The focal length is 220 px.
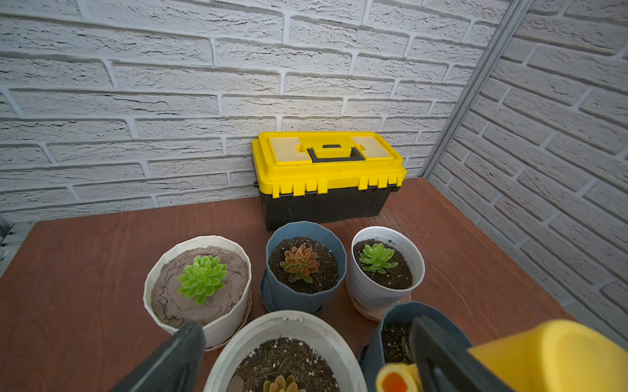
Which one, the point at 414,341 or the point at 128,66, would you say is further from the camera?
the point at 128,66

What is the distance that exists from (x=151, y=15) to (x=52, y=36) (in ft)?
0.48

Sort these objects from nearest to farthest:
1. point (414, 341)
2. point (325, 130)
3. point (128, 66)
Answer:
1. point (414, 341)
2. point (128, 66)
3. point (325, 130)

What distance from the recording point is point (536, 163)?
23.12 inches

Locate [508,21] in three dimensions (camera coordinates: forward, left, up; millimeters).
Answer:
(590, -534, 455)

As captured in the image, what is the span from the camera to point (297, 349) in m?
0.29

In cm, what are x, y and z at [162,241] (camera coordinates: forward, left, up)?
(49.2, 32.8, -8.2)

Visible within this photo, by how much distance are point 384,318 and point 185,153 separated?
1.752 feet

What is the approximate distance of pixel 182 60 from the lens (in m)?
0.42

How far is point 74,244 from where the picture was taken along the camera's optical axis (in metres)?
0.46

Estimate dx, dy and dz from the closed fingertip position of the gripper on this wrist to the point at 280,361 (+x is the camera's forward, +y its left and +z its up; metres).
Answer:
(0.184, 0.036, -0.139)

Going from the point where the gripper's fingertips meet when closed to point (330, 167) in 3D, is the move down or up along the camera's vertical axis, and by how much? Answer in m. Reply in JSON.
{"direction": "up", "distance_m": 0.120}

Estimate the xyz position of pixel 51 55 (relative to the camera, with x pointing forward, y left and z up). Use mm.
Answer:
(356, 416, 224)

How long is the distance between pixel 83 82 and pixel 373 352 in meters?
0.63

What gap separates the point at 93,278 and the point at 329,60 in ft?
2.10

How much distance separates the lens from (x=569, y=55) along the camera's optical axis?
1.701ft

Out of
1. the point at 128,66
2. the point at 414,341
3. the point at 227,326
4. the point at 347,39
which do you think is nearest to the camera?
the point at 414,341

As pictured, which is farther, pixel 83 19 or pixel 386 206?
pixel 386 206

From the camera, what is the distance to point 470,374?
6.3cm

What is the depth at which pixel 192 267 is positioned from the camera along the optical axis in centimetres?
32.3

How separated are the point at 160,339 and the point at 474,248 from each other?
29.69 inches

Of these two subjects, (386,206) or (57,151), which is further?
(386,206)

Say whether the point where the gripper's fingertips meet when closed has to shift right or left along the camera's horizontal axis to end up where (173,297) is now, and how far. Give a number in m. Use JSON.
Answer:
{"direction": "left", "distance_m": 0.194}

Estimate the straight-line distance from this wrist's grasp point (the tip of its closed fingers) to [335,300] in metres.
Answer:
0.37

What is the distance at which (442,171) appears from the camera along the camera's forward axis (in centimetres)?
83.1

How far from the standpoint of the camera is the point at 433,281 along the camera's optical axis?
0.52 metres

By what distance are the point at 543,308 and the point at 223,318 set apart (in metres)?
0.71
